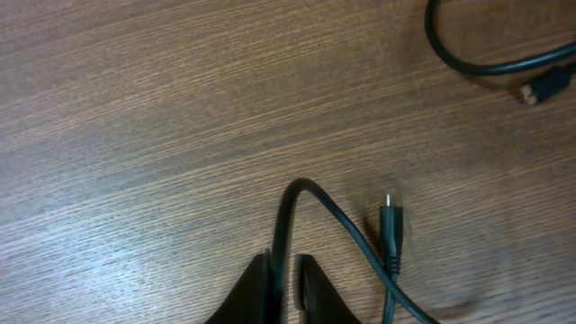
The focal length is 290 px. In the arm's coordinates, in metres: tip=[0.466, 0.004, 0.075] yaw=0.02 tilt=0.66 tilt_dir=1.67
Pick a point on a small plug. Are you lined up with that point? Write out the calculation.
Small plug: pixel (551, 82)
Going straight down, the gripper lands at: (293, 251)
Error right in the image ~ 0.160 m
Error up in the image ~ 0.103 m
Image right, in the arm's axes = (cos(yaw), sin(yaw)) = (cos(0.02), sin(0.02)) = (1.000, 0.020)
Image up, in the arm's axes = (-sin(yaw), cos(yaw)) = (-0.020, 1.000)
Move = error right * image right + error up * image up = 0.160 * (1.000, 0.020) + 0.103 * (-0.020, 1.000) = (0.158, 0.106) m
Target = tip + move = (0.466, 0.004) + (0.158, 0.106) = (0.624, 0.110) m
Distance to move = sqrt(0.158**2 + 0.106**2) = 0.190 m
Lined up (within 0.02 m)? 0.190 >= 0.02, so no
